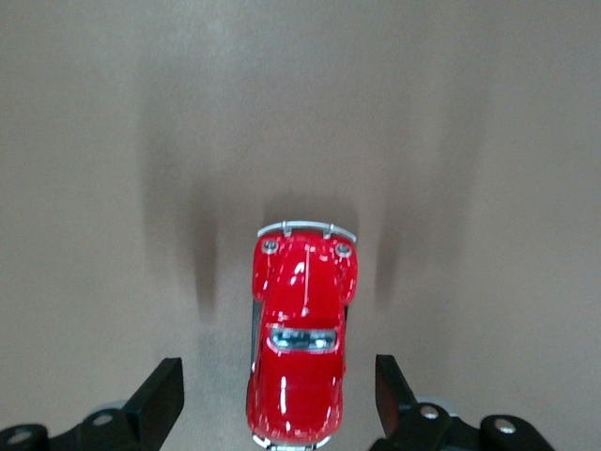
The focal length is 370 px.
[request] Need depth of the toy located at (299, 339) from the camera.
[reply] ~148 millimeters
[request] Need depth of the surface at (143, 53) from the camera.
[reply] ~150 millimeters
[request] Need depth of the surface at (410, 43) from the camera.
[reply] ~157 millimeters
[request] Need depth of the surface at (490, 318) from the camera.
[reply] ~189 millimeters
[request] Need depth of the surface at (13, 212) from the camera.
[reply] ~160 millimeters
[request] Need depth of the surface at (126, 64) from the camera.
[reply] ~151 millimeters
